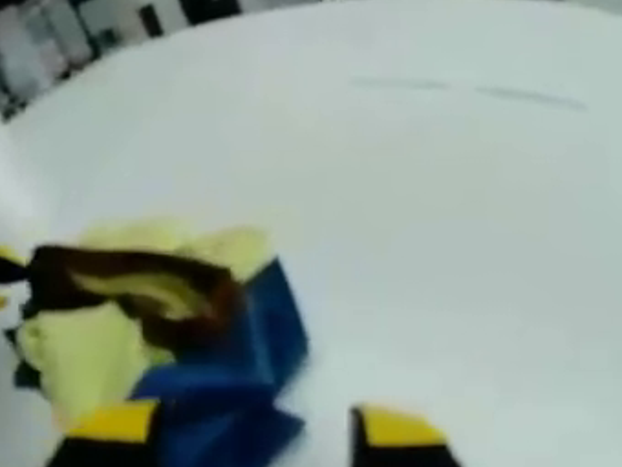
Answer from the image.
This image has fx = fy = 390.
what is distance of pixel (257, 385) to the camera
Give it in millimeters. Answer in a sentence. Pixel (257, 385) lies at roughly 157 mm from the camera.
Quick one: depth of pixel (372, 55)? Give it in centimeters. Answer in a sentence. The distance from the camera to pixel (372, 55) is 52.7 cm.
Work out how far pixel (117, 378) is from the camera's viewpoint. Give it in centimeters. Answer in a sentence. In this image, the depth of pixel (117, 378) is roughly 14.7 cm.
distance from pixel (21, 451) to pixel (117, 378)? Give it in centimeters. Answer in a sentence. Pixel (21, 451) and pixel (117, 378) are 12.8 cm apart.
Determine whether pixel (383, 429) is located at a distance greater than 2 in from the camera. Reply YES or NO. YES
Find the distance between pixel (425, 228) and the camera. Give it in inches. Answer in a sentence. Measured from the camera, pixel (425, 228) is 9.8 in away.
